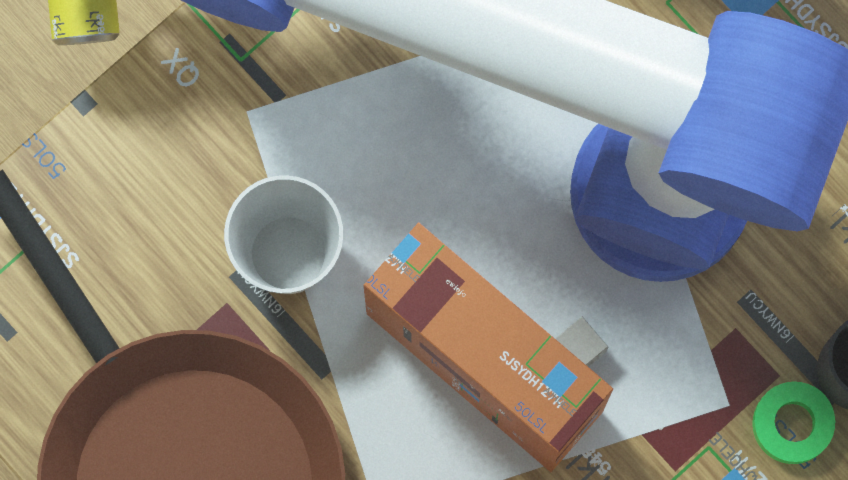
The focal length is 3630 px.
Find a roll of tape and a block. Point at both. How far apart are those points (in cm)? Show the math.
Roll of tape: at (808, 402), depth ≈ 285.7 cm
Block: at (583, 341), depth ≈ 285.1 cm
Difference in the image plane ≈ 18.4 cm
Depth difference = 285.7 - 285.1 = 0.6 cm
Straight-line distance = √(difference in the image plane² + depth difference²) = √(18.4² + 0.6²) = 18.4 cm
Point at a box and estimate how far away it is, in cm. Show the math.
Position in the image: (485, 347)
Edge pixels: (385, 261), (584, 432)
Apparent size = √((584 - 385)² + (432 - 261)²) = 262 px
Actual size ≈ 19.9 cm
Distance = focal length · actual size / apparent size = 3630 · 19.9 / 262 = 275.7 cm
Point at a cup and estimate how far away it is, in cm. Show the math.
Position in the image: (283, 234)
Edge pixels: (231, 207), (336, 260)
Apparent size = √((336 - 231)² + (260 - 207)²) = 118 px
Actual size ≈ 9.1 cm
Distance = focal length · actual size / apparent size = 3630 · 9.1 / 118 = 279.9 cm
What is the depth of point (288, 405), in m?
2.863
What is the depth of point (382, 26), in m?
2.608
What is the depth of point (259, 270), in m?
2.888
